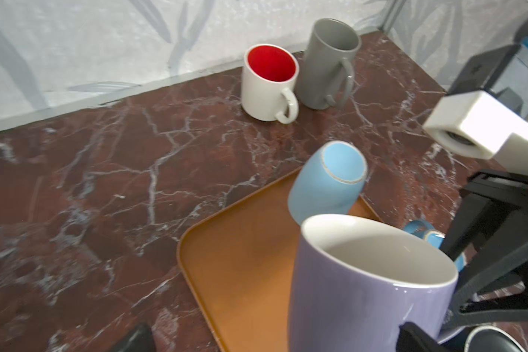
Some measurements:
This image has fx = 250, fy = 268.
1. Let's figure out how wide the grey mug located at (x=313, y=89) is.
Best guess: 0.090 m.
